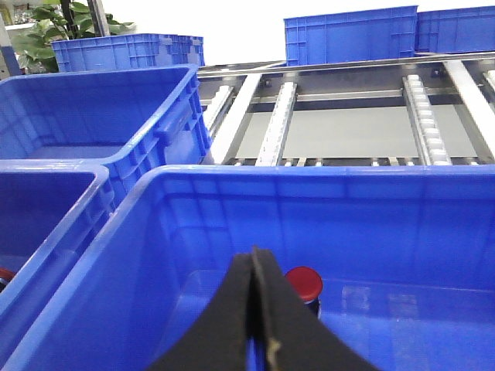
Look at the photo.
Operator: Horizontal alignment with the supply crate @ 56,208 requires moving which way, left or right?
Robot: Left.
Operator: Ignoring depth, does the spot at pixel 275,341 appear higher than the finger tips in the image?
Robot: No.
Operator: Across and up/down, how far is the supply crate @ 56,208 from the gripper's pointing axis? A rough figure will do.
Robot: Left by 10 inches and down by 6 inches.
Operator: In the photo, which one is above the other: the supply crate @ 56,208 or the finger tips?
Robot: The supply crate @ 56,208.
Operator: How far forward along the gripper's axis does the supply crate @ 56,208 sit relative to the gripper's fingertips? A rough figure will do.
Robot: 14 inches.
